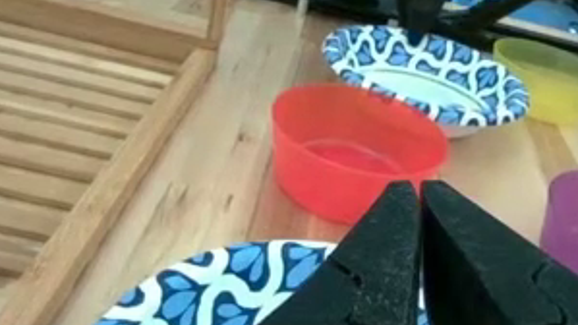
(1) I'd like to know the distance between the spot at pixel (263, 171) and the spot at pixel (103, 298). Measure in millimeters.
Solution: roughly 151 mm
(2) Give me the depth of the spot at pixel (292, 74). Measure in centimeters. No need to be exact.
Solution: roughly 58 cm
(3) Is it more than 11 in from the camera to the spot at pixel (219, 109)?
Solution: yes
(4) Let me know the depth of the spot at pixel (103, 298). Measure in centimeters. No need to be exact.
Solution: roughly 31 cm
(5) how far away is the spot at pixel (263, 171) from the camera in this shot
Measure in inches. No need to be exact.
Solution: roughly 17 in
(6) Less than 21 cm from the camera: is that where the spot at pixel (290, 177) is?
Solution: no
